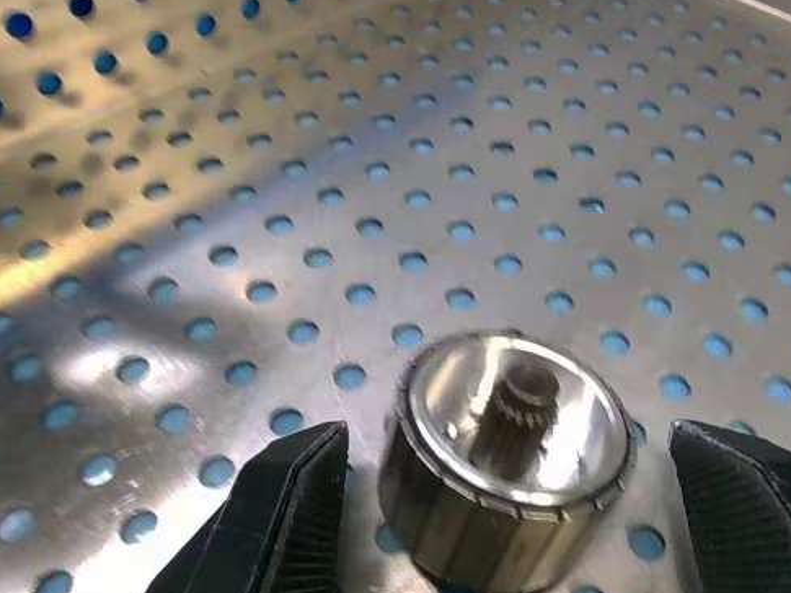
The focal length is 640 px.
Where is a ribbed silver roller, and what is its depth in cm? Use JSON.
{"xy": [509, 458], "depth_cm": 8.5}
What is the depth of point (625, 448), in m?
0.090
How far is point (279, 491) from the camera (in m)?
0.077
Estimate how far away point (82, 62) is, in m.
0.160
